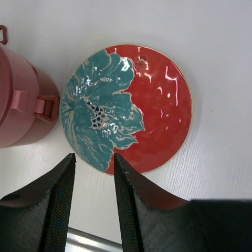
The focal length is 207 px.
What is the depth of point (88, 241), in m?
0.363
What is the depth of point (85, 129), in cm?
35.6
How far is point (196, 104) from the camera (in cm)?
33.4
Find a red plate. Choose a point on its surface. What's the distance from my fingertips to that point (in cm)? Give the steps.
Where the fingertips would meet: at (93, 155), depth ≈ 14.9 cm
Red plate: at (150, 110), depth ≈ 33.7 cm
Ahead = object depth − fingertip depth = 33.7 − 14.9 = 18.8 cm
Right of the fingertips ≈ 9.0 cm
Down from the fingertips ≈ -4.8 cm
Distance = √(ahead² + right² + down²) = √(18.8² + 9.0² + (-4.8)²) = 21.4 cm
